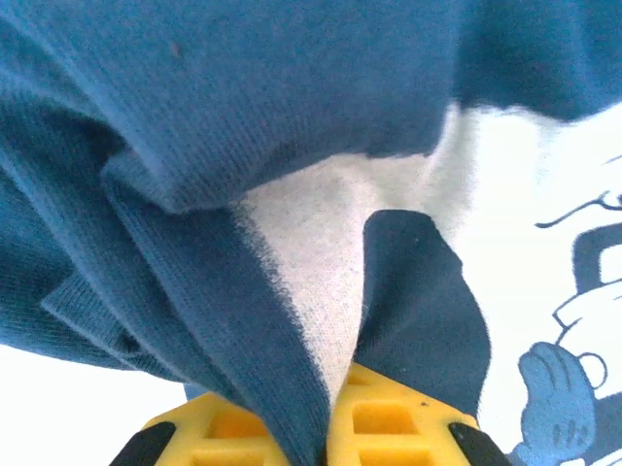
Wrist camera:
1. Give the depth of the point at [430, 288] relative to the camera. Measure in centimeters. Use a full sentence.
The distance from the camera to the point at [430, 288] is 10.5 cm.
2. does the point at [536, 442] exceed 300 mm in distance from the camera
no
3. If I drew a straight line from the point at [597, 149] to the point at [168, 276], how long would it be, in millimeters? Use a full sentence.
The point at [168, 276] lies at a distance from the point at [597, 149] of about 122 mm.
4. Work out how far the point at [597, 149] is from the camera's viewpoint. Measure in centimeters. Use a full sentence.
The distance between the lens and the point at [597, 149] is 11.1 cm.
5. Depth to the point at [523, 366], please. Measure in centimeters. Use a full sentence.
In camera coordinates, the point at [523, 366] has a depth of 11.2 cm.
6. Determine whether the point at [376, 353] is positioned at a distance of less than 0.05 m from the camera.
no
